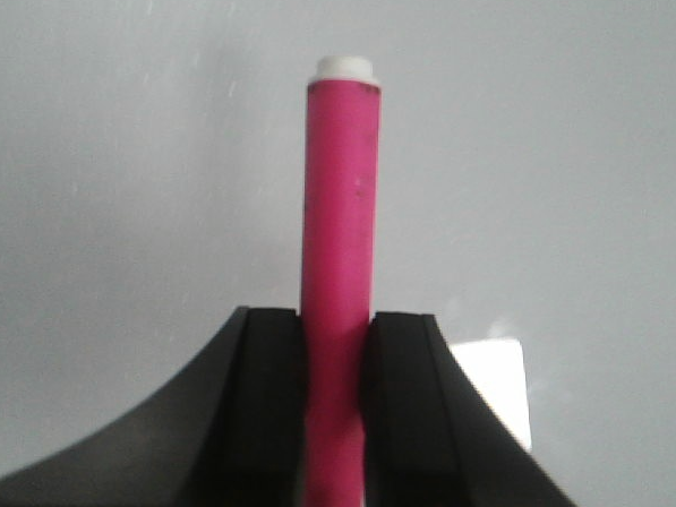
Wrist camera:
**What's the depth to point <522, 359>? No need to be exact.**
0.18 m

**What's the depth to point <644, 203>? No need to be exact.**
0.18 m

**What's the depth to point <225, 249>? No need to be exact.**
0.16 m

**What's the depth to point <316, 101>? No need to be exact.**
0.10 m

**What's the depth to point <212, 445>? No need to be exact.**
0.08 m

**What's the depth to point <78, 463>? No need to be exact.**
0.07 m

